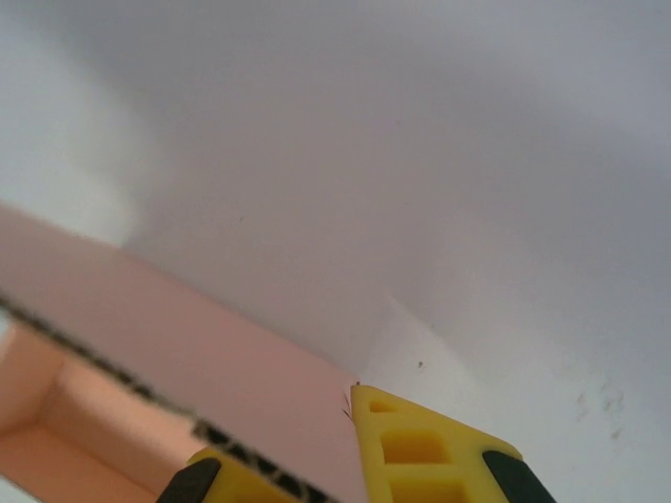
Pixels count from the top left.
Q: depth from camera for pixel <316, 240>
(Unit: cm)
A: 22.2cm.
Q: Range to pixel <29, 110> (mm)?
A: 235mm.
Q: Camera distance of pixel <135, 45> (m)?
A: 0.237m.
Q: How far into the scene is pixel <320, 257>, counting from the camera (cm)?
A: 22.1cm.
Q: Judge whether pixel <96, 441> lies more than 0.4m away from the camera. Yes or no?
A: No.
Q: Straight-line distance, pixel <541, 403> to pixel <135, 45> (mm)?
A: 300mm.
